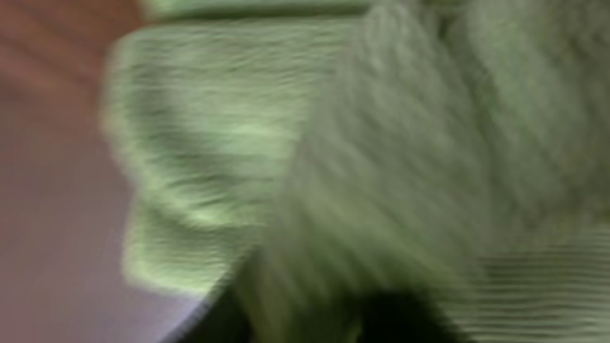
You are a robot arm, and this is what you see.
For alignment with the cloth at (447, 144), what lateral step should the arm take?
Roughly 3.0 centimeters right.
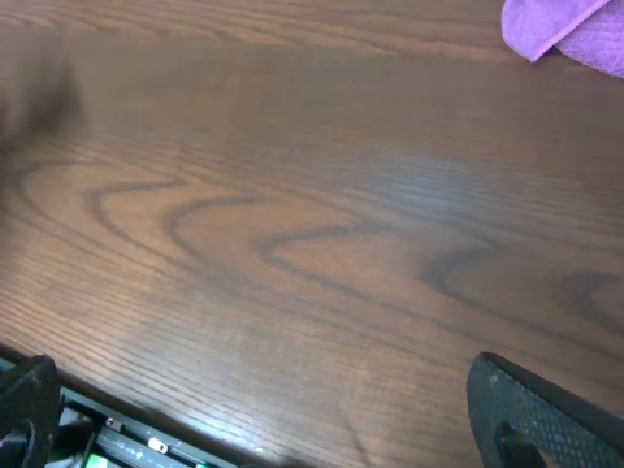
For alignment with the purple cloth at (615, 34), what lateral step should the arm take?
Roughly 28.2 centimeters right.
